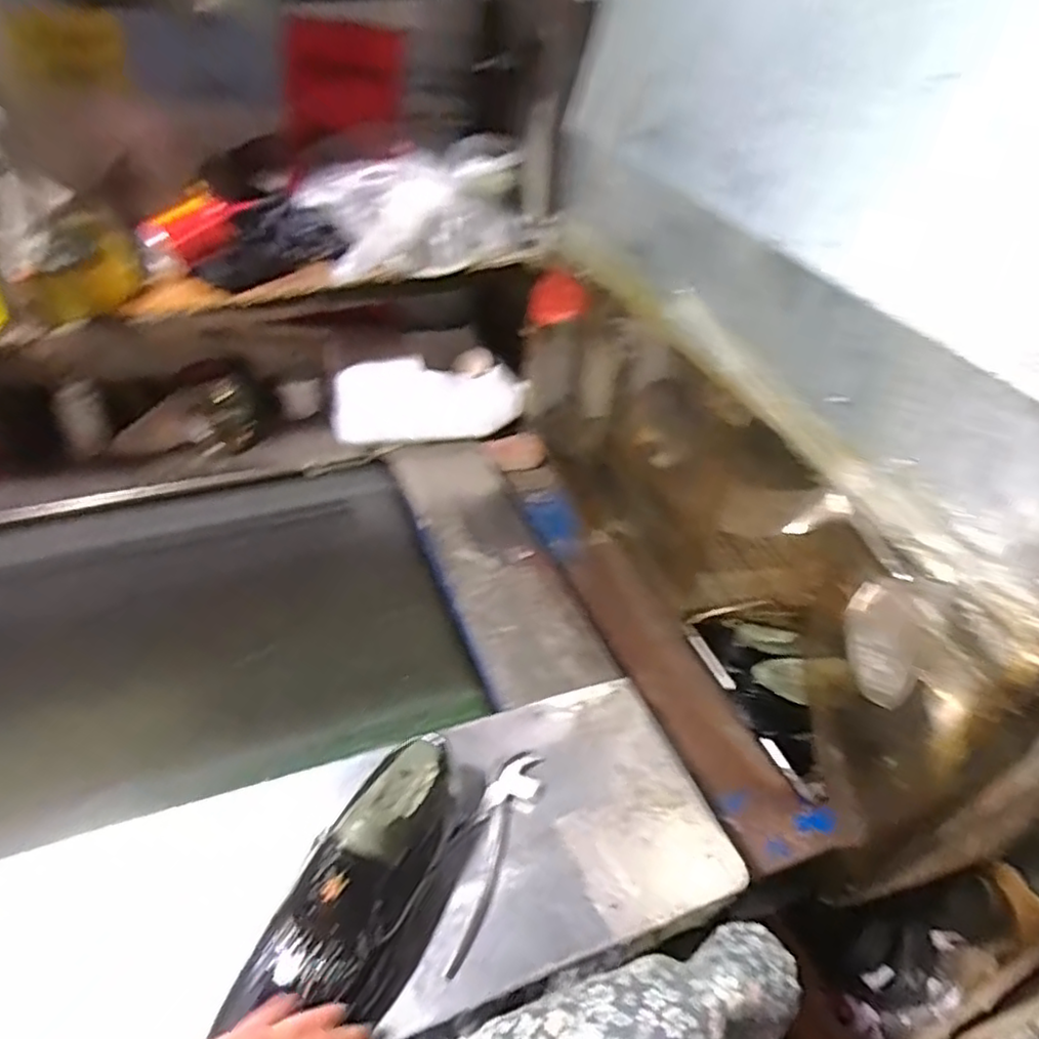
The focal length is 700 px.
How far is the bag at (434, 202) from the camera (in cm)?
84.7
